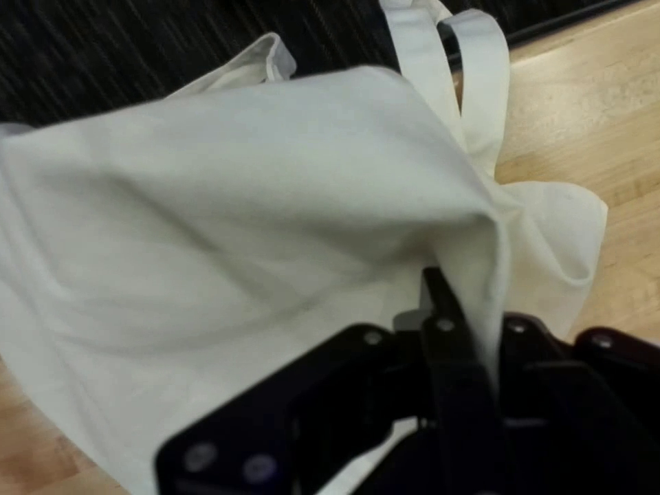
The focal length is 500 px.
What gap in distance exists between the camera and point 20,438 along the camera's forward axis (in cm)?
29.0

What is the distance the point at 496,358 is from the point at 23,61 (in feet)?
4.245

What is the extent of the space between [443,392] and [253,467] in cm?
3.6

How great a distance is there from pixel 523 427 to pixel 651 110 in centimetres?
24.8

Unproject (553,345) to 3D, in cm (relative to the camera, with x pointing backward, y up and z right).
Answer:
(-11.6, -2.3, 5.3)

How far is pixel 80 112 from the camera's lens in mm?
1160

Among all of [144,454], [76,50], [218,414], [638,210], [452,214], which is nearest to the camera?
[218,414]

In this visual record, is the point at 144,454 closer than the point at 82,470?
Yes

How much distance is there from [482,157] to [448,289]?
126mm

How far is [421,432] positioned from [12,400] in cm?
27.2

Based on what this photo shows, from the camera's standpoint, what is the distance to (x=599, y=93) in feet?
0.858

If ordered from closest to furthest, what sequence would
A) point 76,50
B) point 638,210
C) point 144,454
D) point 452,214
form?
point 452,214
point 144,454
point 638,210
point 76,50

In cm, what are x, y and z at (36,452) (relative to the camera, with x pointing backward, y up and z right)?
(-29.3, -11.5, -16.4)

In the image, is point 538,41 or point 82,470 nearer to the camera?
point 538,41

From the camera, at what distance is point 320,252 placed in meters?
0.202

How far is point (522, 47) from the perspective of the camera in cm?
25.3

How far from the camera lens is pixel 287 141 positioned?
7.03 inches

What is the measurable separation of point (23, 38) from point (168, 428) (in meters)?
1.175

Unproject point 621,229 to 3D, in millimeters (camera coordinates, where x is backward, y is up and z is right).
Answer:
(-284, 10, 170)

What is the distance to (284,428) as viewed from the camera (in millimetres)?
90

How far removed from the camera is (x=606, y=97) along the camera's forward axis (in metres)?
0.262

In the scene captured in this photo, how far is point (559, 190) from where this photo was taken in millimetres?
253
